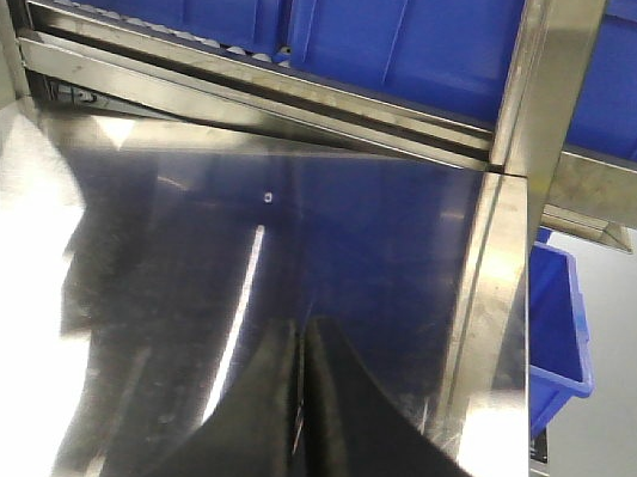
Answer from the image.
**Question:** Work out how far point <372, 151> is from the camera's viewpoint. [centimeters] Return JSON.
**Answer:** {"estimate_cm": 67.6}

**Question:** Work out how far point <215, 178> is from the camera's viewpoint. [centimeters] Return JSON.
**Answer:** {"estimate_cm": 59.9}

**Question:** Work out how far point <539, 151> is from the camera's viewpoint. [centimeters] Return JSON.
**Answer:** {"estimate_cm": 60.6}

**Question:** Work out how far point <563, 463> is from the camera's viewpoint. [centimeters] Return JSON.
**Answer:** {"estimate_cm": 130.1}

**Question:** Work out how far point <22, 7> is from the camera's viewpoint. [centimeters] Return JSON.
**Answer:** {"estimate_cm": 69.4}

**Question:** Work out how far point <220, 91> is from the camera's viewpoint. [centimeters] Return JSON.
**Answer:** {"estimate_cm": 68.3}

